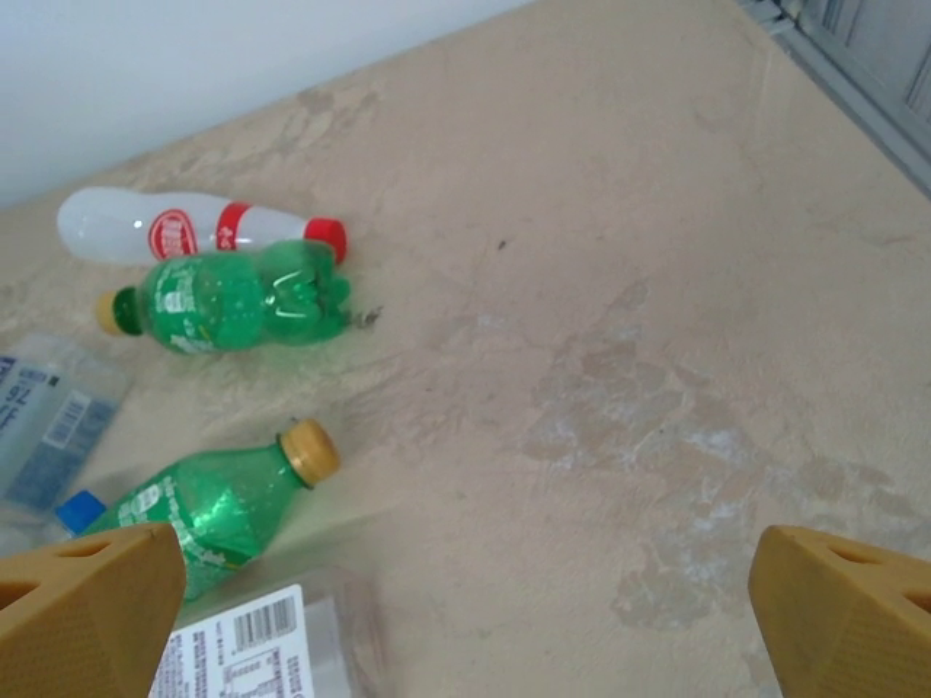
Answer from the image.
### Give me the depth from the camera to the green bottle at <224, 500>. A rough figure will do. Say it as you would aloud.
Ten inches

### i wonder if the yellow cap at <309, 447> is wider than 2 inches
No

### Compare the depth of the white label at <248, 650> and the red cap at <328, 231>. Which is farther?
The red cap

